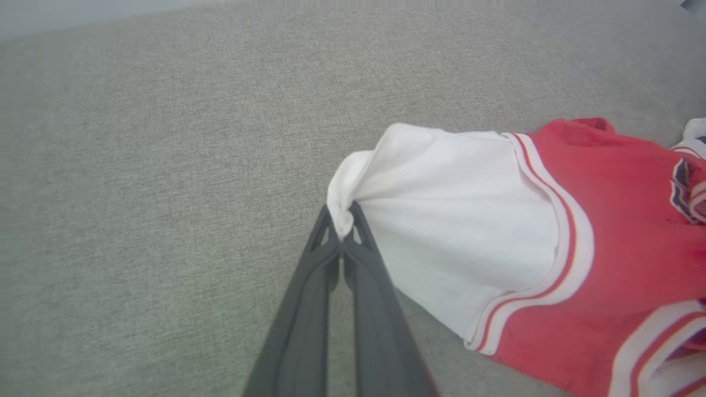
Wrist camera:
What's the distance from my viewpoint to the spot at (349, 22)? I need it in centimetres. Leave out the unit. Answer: 25.2
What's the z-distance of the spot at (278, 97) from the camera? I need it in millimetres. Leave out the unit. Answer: 201
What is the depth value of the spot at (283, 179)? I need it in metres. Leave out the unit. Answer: 0.172
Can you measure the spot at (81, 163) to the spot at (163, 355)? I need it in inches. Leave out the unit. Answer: 5.3
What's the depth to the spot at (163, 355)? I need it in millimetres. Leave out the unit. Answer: 128
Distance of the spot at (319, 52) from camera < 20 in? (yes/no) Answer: Yes
